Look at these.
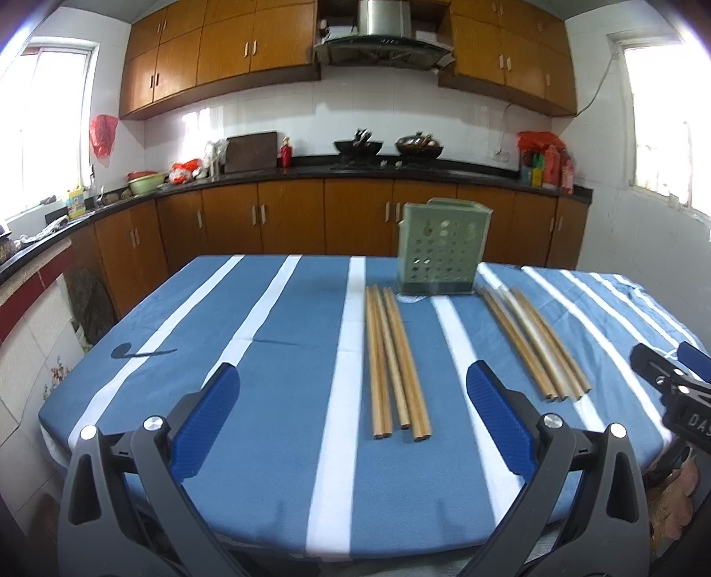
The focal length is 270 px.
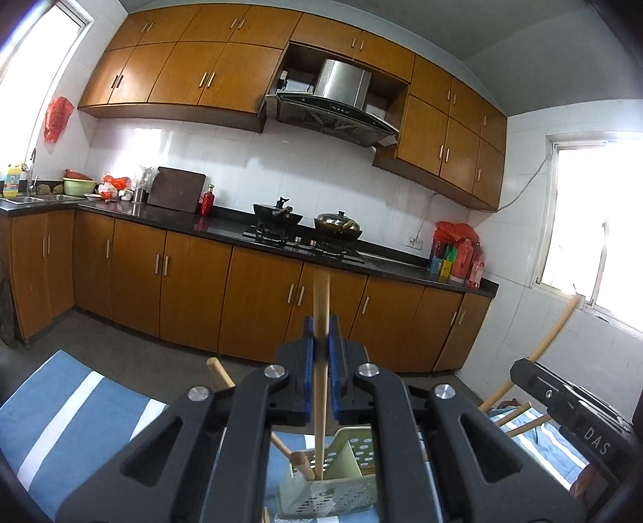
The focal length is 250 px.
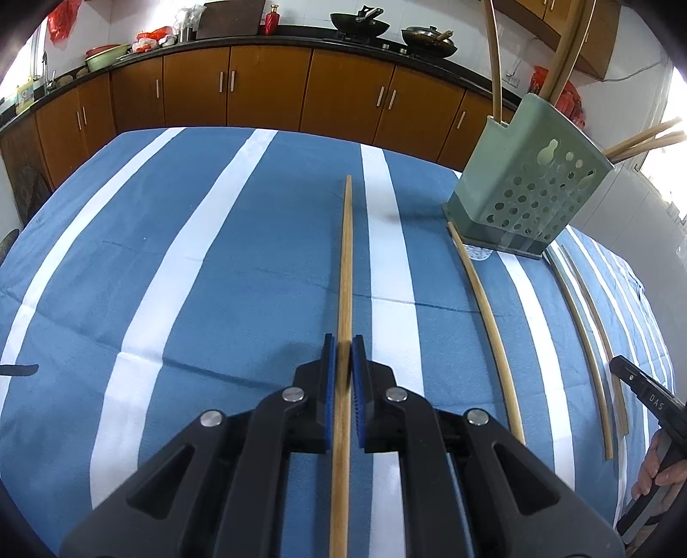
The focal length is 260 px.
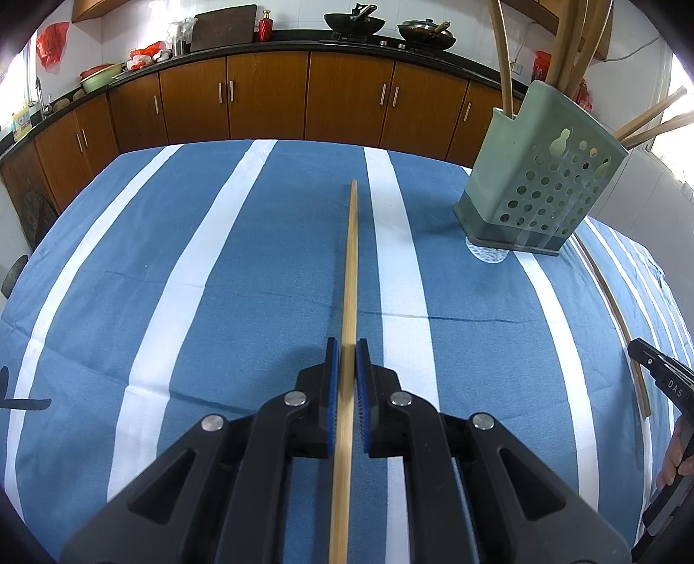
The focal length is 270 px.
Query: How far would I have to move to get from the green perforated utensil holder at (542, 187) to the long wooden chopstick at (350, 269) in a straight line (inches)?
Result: That's roughly 6.4 inches.
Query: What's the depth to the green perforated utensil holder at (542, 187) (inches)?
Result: 6.1 inches or so.
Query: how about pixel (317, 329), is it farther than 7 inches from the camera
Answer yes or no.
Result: no
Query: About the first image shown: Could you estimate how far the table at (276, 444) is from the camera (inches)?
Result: 7.5 inches or so.
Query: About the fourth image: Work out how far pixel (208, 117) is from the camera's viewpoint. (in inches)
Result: The depth is 39.3 inches.
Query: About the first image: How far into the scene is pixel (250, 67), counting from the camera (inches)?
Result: Estimated at 47.5 inches.
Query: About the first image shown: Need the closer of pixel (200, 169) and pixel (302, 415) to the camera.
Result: Should be pixel (302, 415).
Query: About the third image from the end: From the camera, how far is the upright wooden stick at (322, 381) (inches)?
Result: Maybe 4.3 inches.
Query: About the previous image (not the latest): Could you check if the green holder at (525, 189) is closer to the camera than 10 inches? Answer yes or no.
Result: yes
